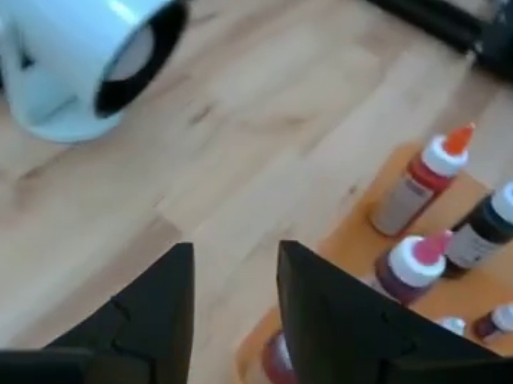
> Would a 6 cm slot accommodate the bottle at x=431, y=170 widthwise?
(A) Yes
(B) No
A
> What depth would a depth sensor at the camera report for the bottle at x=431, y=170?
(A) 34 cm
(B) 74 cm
A
